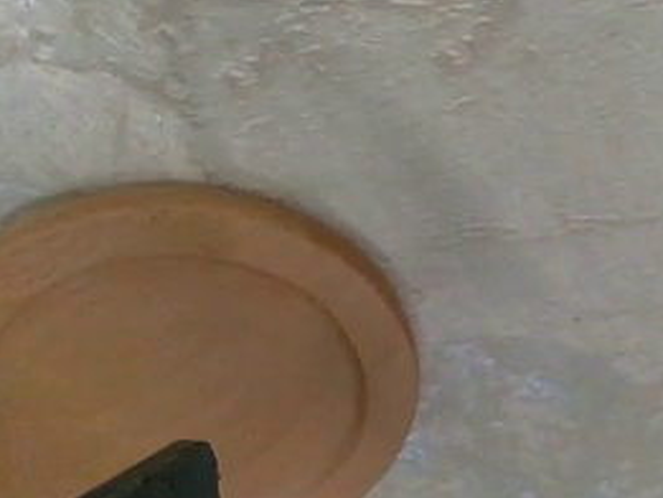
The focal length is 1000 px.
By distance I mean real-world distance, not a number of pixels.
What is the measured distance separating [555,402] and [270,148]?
0.085 m

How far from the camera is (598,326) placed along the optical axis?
0.653 feet

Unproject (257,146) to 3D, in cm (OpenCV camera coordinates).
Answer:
(-1.2, -1.7, 17.3)

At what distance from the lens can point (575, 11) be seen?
0.163m

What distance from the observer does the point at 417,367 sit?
0.636 feet

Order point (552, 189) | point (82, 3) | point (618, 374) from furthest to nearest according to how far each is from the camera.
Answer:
point (618, 374) → point (552, 189) → point (82, 3)

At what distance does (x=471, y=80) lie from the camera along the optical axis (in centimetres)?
16.8

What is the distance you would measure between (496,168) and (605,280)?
3.5 centimetres

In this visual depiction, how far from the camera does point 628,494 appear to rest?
9.01 inches

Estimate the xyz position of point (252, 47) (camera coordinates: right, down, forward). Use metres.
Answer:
(-0.012, -0.031, 0.163)

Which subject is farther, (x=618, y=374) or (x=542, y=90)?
(x=618, y=374)

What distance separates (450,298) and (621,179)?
40 millimetres

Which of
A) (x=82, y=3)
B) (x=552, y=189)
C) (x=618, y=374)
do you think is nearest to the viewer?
(x=82, y=3)

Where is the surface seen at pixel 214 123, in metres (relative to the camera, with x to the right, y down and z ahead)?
(-0.018, -0.020, 0.170)

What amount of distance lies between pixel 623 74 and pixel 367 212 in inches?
1.99

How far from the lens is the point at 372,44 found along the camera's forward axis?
0.164m

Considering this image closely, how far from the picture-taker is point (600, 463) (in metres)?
0.222

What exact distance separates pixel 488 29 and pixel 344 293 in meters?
0.053

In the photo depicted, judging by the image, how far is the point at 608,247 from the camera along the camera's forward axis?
0.189 meters

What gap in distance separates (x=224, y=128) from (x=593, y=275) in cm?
7.5

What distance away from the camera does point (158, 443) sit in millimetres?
201
